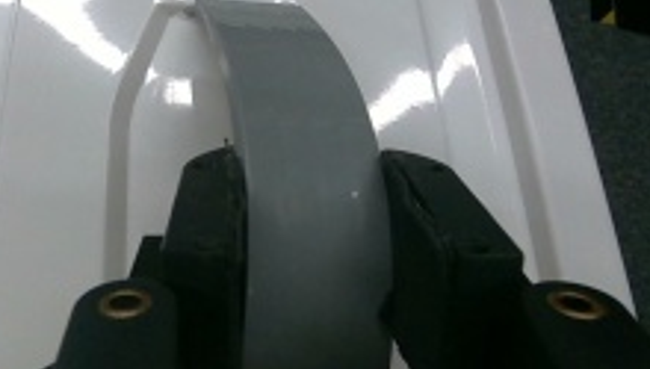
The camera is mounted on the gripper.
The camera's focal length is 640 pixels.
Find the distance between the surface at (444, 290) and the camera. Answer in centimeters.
About 7.5 cm from the camera.
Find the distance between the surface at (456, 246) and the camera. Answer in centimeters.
Approximately 7.5 cm.
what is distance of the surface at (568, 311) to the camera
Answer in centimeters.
Maybe 7.3 cm.
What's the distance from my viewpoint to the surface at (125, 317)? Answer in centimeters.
The surface at (125, 317) sits about 6.6 cm away.
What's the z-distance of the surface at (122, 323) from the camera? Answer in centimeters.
About 6.5 cm from the camera.
